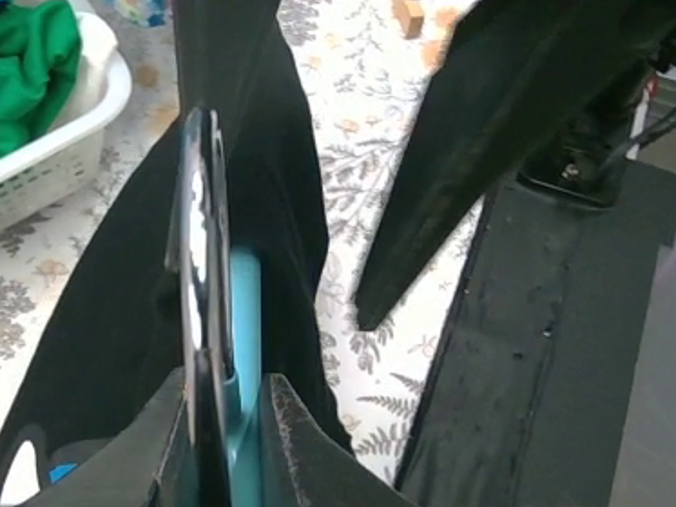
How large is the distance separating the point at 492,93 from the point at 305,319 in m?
0.067

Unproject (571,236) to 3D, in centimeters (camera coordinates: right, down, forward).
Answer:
(16.4, -1.1, 53.4)

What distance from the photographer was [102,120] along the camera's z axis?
0.412 meters

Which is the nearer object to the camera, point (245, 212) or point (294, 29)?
point (245, 212)

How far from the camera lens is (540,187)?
553 millimetres

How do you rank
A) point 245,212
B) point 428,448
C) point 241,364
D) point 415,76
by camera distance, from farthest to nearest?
point 415,76 → point 428,448 → point 245,212 → point 241,364

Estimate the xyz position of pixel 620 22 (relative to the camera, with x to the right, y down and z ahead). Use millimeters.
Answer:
(44, -36, 121)

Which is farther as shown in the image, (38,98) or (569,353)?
(569,353)

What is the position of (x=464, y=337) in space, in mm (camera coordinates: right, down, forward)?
(83, 57, 489)

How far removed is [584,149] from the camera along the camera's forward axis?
0.562 m

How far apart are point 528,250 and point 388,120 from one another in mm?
145

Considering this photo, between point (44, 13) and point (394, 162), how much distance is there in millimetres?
268

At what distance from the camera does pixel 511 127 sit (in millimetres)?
131

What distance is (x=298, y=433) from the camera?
103mm

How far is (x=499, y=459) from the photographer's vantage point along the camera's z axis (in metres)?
0.450

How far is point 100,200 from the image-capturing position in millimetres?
511

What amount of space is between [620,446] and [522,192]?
0.191 metres

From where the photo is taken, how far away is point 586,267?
1.716ft

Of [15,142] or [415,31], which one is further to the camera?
[415,31]

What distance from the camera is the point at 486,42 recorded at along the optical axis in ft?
0.472

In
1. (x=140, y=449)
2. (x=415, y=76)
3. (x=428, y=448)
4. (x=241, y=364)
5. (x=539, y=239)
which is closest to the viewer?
(x=140, y=449)

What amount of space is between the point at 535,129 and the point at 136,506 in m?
0.095

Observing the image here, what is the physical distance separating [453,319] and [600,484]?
13.4 cm
